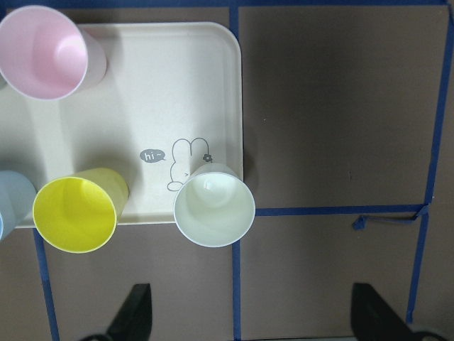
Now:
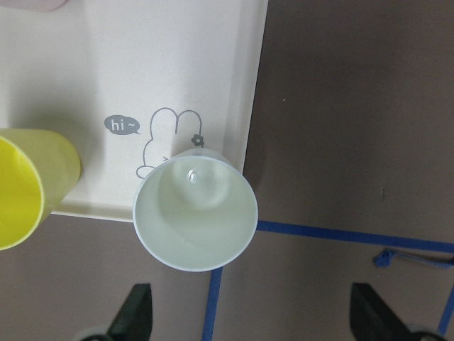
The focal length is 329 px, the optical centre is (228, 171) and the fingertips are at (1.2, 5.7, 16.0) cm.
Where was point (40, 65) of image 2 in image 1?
[90, 123]
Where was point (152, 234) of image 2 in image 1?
[188, 227]
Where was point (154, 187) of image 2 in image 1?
[184, 197]
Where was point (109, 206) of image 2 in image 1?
[152, 214]
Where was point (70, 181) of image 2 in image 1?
[125, 200]
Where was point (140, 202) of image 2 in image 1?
[176, 208]
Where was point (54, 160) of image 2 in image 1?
[115, 188]
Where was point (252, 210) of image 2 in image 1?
[251, 202]
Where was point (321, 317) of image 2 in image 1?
[320, 273]
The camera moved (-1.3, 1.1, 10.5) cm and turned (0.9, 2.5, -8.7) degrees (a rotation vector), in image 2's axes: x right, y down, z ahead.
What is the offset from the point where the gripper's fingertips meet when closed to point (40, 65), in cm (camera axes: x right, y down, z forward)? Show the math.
Match in image 1: (90, 123)
Lens distortion: small
With the camera's turn undone = (90, 123) rotated by (-0.9, -2.5, 8.7) degrees = (82, 106)
Parallax in x = 82 − 40 = 42 px
Pixels from centre = 82 − 228 = -146 px
Depth = (focal length × move right − pixels from centre × move ahead) / parallax = (329 × (-1.3) − (-146) × 10.5) / 42 = (-427.7 − (-1533)) / 42 = 1105.3 / 42 = 26.3 cm
Right of the camera = (x − centre x) × depth / focal length = (40 − 228) × 26.3 / 329 = -15.0 cm
Down from the camera = (y − centre y) × depth / focal length = (65 − 171) × 26.3 / 329 = -8.5 cm
Offset = (right, down, depth) − fingertips = (-15.0, -8.5, 26.3) − (1.2, 5.7, 16.0) = (-16.2, -14.2, 10.3) cm
Is that point where the fingertips would close? no
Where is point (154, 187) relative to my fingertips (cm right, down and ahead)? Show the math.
Match in image 1: (184, 197)
Lens distortion: small, but there's too little parallax to triangulate reliably
Depth ≈ 23.5 cm
Right of the camera = (x − centre x) × depth / focal length = (154 − 228) × 23.5 / 329 = -5.3 cm
Down from the camera = (y − centre y) × depth / focal length = (187 − 171) × 23.5 / 329 = 1.1 cm
Offset = (right, down, depth) − fingertips = (-5.3, 1.1, 23.5) − (1.2, 5.7, 16.0) = (-6.5, -4.6, 7.5) cm
Is that point where the fingertips would close? no
